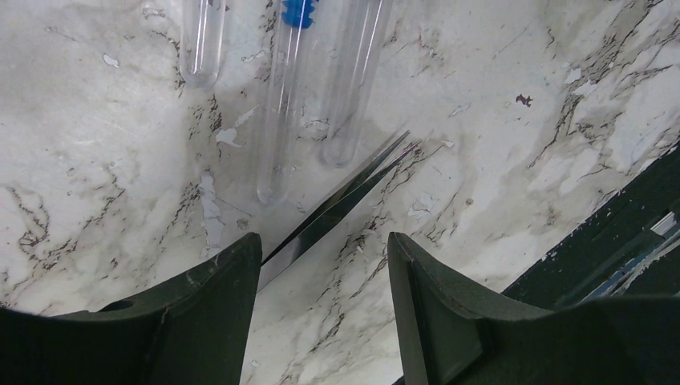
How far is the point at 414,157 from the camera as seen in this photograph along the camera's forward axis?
0.157m

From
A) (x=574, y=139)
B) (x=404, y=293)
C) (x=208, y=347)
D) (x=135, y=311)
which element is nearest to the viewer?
(x=135, y=311)

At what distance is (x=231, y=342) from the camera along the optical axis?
106mm

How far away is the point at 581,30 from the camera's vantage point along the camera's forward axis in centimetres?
15.1

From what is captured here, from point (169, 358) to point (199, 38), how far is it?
10.1 cm

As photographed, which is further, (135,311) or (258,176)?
(258,176)

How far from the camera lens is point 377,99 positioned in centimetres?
14.2

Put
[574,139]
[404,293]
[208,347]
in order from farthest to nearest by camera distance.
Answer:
[574,139], [404,293], [208,347]

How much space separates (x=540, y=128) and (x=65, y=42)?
0.634ft

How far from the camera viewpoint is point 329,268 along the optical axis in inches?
6.71

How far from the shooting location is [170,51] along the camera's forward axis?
0.384 feet

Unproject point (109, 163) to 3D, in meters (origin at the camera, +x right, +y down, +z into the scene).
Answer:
(-0.086, -0.012, 0.127)

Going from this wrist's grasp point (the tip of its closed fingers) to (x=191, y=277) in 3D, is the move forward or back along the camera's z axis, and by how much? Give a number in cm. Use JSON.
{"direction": "back", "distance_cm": 5.5}

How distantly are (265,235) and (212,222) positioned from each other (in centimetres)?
2.3

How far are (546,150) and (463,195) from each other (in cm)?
4.8

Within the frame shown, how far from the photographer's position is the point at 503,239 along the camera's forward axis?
19.2 centimetres

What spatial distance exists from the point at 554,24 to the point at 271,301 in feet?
0.586

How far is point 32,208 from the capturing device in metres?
0.127

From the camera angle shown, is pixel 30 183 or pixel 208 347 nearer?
pixel 208 347

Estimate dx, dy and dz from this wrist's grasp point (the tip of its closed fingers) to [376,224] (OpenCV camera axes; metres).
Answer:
(0.023, -0.006, 0.018)

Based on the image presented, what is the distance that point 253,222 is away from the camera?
0.151 m

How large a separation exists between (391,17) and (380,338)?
0.165 meters

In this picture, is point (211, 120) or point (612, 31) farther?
point (612, 31)

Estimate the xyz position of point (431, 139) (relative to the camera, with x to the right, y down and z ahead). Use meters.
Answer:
(0.039, -0.026, 0.155)

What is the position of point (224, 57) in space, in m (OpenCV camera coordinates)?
(-0.042, -0.049, 0.122)

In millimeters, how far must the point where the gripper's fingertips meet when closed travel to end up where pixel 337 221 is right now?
14

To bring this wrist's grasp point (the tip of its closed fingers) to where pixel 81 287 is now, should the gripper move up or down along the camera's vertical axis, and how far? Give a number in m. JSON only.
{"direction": "down", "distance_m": 0.019}
